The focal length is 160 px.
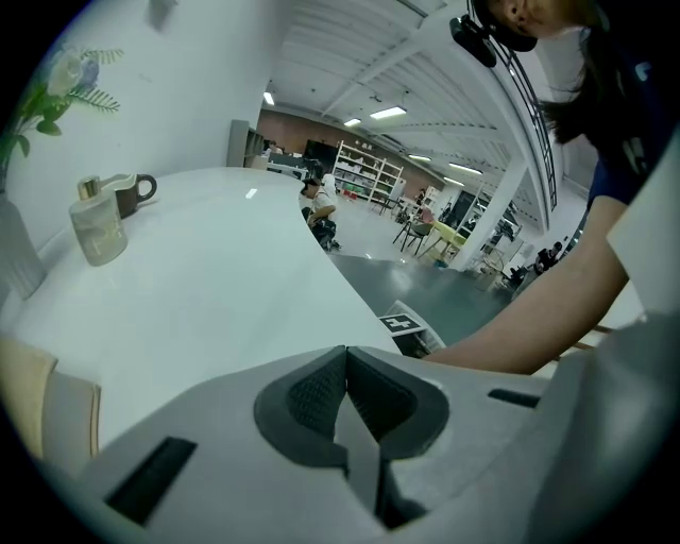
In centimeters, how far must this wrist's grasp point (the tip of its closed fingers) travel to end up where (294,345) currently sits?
5.2

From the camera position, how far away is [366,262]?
6.148 feet

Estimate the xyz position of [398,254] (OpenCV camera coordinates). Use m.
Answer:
(1.056, -0.282, 2.931)

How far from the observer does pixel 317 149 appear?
15.096 ft

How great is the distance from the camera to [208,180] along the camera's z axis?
38.7cm

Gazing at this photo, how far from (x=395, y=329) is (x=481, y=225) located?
10.781 ft

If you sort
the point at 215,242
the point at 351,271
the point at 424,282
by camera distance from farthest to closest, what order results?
the point at 424,282 > the point at 351,271 > the point at 215,242

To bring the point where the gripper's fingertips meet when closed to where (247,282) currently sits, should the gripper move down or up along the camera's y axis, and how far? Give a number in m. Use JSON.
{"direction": "up", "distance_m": 0.040}

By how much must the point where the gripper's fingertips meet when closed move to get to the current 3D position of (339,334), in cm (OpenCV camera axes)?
(-1.1, 1.0, 4.0)

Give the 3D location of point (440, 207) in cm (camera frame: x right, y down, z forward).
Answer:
(348.1, -220.8, 503.5)

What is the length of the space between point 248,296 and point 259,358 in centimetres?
6.5

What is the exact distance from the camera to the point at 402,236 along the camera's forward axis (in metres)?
3.838

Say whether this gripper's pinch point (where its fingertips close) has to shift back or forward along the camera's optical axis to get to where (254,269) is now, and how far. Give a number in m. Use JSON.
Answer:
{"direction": "forward", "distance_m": 0.069}

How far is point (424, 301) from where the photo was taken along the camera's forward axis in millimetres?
1617

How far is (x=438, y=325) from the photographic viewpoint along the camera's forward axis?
1357mm

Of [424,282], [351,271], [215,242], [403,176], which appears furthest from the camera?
[403,176]

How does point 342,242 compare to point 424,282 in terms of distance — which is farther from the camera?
point 342,242

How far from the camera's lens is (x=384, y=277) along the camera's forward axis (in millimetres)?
1739

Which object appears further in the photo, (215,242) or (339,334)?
(215,242)

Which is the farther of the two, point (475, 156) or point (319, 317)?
point (475, 156)

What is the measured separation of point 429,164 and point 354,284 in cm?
602.3

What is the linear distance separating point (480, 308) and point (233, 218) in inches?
112.44

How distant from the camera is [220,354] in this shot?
0.096m

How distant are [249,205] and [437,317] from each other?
1.748 m

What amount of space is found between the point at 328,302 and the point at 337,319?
2.4 centimetres

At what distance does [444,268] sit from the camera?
2.688m

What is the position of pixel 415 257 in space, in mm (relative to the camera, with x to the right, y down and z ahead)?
(1497, -241, 3127)
